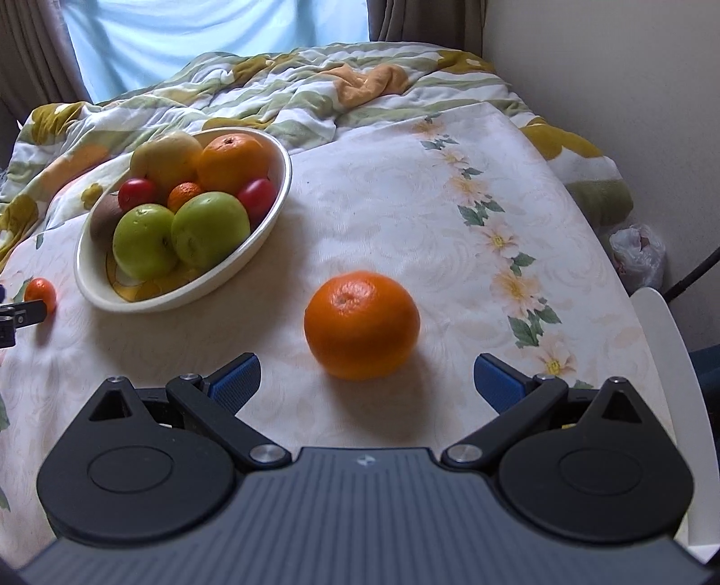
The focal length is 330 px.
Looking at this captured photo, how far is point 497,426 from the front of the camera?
2.58 inches

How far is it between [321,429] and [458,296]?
0.114 meters

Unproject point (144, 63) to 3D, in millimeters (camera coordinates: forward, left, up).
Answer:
(1013, 968, 941)

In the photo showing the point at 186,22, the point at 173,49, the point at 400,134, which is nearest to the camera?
the point at 400,134

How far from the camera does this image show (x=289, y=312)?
20.3cm

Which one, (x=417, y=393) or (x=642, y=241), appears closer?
(x=417, y=393)

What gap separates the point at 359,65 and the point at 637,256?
2.922ft

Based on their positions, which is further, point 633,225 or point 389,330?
point 633,225

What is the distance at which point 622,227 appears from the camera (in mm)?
612

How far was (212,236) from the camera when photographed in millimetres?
185

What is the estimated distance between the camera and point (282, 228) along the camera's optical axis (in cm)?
24.3

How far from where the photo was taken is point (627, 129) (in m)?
0.527

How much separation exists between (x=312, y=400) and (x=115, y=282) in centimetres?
18.4

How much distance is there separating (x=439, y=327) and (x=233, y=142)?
197mm

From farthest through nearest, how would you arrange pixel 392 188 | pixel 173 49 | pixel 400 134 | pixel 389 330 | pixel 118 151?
pixel 173 49 → pixel 118 151 → pixel 400 134 → pixel 392 188 → pixel 389 330

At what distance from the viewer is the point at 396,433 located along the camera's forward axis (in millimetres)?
159

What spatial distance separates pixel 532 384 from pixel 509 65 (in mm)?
1206

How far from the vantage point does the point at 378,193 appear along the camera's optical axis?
260 mm

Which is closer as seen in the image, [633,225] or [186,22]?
[633,225]

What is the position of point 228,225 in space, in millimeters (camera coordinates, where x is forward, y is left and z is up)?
(189, 81, 31)

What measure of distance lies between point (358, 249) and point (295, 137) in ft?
1.319

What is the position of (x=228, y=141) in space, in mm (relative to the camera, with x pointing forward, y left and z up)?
(228, 104, 104)

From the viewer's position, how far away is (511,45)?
84.4 cm
